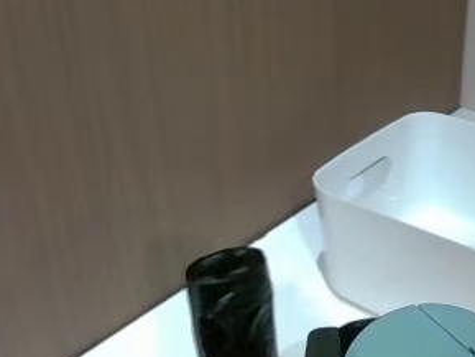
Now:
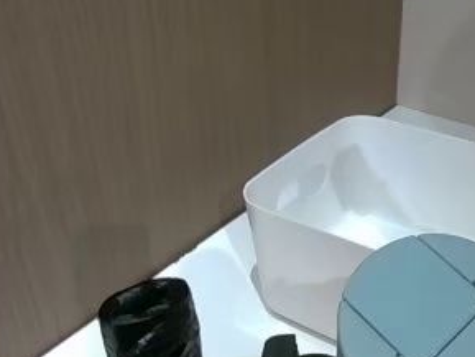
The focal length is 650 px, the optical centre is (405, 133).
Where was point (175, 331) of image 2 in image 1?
[251, 293]
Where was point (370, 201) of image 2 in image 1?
[433, 194]
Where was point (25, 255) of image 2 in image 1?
[116, 228]
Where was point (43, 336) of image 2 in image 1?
[129, 304]
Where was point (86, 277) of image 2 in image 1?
[168, 252]
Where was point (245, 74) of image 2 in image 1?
[317, 69]
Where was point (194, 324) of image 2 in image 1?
[269, 289]
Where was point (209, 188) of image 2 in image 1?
[281, 176]
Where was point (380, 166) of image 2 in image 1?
[444, 161]
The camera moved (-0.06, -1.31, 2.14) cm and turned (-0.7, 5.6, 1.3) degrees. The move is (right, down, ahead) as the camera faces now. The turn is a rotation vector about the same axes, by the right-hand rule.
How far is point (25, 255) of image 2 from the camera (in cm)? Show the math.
In image 1: (116, 228)
Lens distortion: too large to triangulate
Depth by eye ~ 46.4 cm
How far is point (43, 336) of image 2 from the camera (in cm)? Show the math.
In image 1: (129, 304)
Lens distortion: small
Without the rotation = (129, 304) rotated by (0.7, -5.6, -1.3) degrees = (56, 311)
Parallax in y = 311 - 336 = -25 px
Pixels from centre = 311 - 133 = 178 px
Depth = (focal length * move down - pixels from centre * move ahead) / parallax = (650 * (-1.31) - 178 * 2.14) / (-25) = (-851.5 - 380.92) / (-25) = -1232.42 / (-25) = 49.3 cm
